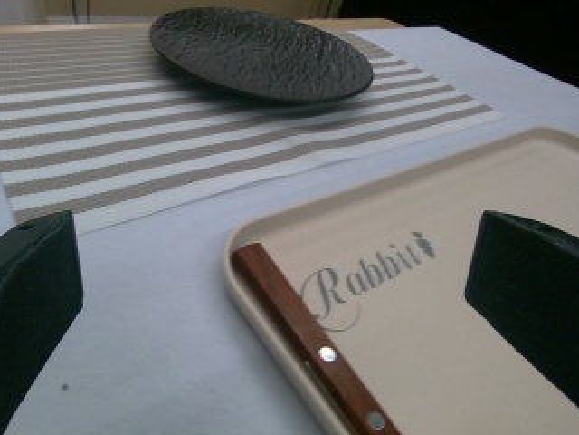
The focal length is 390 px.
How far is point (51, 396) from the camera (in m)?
0.138
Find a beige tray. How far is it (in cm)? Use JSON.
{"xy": [447, 377], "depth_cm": 16.7}
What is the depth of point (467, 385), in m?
0.167
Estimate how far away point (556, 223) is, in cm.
26.7
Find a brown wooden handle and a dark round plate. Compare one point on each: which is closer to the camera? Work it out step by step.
Brown wooden handle: pixel (312, 347), depth ~ 15.4 cm
Dark round plate: pixel (254, 51), depth ~ 38.5 cm
Depths: 15.4 < 38.5
Answer: brown wooden handle
